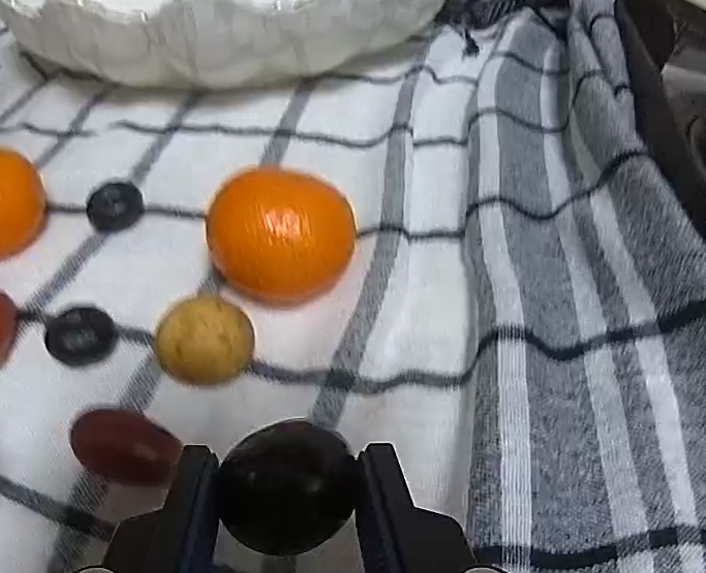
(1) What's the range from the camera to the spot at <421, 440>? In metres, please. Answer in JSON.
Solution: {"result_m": 0.166}
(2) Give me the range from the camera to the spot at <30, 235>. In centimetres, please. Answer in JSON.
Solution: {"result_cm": 21.6}
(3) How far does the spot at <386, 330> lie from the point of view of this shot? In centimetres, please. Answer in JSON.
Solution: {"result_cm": 19.1}
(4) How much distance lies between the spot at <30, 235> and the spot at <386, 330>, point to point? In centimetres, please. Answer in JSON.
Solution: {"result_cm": 13.6}
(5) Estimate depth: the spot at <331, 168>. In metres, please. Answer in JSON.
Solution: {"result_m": 0.257}
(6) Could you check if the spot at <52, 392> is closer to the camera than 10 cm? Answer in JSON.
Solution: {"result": false}
